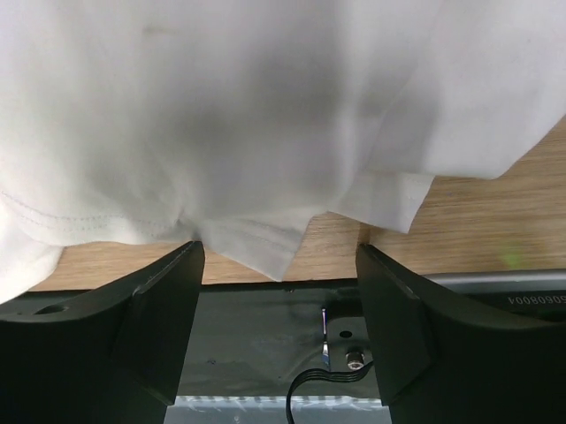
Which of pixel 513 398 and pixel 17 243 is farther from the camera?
pixel 17 243

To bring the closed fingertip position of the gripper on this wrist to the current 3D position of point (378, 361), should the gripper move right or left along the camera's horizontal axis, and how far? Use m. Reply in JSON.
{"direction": "right", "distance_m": 0.036}

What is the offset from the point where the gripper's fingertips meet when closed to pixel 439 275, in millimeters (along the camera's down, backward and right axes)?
(11, -6, 72)

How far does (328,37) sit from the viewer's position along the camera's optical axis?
0.316 ft

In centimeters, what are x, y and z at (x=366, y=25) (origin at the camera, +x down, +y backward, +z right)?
(-5.1, -9.4, 2.3)

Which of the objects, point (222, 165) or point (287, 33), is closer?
point (287, 33)

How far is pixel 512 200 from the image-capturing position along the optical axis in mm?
128

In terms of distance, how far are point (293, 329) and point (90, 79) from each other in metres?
0.15

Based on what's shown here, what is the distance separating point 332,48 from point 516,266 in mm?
123

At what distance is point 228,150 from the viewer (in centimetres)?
12.1

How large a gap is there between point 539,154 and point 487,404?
9.2 centimetres

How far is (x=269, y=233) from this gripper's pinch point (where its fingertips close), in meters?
0.01

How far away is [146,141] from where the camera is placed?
4.83 inches

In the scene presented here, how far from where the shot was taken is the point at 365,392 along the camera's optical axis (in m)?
0.22

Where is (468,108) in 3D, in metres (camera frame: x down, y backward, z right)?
(-0.033, -0.108, 0.058)

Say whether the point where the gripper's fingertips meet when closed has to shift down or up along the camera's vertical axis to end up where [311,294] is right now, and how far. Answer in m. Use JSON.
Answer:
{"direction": "down", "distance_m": 0.022}

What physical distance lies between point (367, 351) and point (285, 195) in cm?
10.6

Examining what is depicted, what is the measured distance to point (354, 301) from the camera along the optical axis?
16.6 cm

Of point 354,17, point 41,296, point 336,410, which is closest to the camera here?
point 354,17

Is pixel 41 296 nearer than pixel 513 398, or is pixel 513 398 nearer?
pixel 513 398

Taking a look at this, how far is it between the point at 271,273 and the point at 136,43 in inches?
4.14

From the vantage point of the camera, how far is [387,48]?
9.8 centimetres

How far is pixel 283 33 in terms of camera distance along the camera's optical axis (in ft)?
0.32

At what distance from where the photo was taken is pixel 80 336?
63mm

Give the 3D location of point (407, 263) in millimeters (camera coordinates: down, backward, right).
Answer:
(23, -152, 54)

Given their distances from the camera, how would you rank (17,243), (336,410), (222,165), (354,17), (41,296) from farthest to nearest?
(336,410)
(41,296)
(17,243)
(222,165)
(354,17)

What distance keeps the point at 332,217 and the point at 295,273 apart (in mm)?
37
